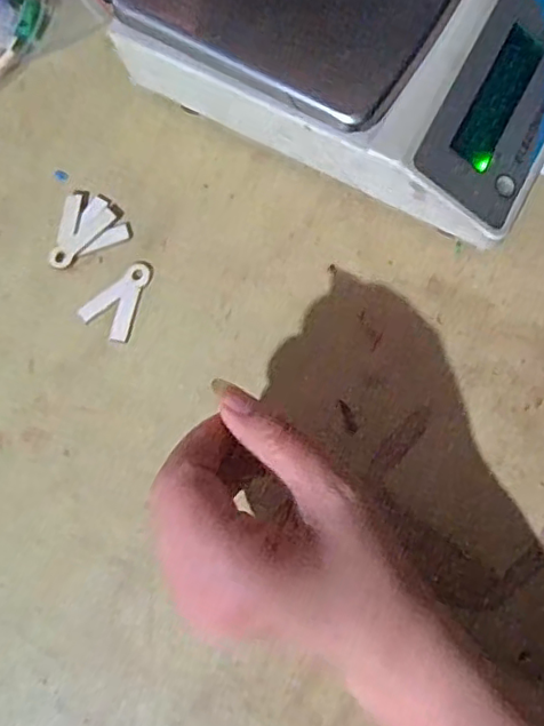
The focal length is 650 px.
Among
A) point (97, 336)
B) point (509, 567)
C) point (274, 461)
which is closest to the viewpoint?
point (274, 461)

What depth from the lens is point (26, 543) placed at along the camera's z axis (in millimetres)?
364

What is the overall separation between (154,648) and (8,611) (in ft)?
0.26

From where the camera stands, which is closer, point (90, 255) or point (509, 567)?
point (509, 567)

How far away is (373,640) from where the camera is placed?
25.4 cm

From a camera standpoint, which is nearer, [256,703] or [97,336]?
[256,703]

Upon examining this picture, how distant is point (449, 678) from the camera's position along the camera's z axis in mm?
259

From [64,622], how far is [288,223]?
0.24 meters

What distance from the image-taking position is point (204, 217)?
0.38 metres

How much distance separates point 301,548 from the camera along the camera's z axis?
248 mm

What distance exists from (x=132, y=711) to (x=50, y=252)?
0.809ft

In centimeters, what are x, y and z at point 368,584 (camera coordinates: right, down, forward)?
(3.8, 8.2, 25.0)

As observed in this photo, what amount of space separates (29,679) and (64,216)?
9.78 inches

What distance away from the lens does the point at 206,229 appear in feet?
1.25

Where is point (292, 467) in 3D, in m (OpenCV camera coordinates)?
(0.010, 0.040, 0.261)

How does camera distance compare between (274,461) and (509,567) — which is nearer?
(274,461)

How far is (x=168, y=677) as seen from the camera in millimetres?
348

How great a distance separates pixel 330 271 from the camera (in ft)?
1.20

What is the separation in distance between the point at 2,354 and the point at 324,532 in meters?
0.23

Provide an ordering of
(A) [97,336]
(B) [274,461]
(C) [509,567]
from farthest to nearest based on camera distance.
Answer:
(A) [97,336], (C) [509,567], (B) [274,461]

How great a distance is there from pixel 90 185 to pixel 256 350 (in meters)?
0.14

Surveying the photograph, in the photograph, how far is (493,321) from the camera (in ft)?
1.15

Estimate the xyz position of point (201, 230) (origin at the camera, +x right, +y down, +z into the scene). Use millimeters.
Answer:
(-39, -79, 381)
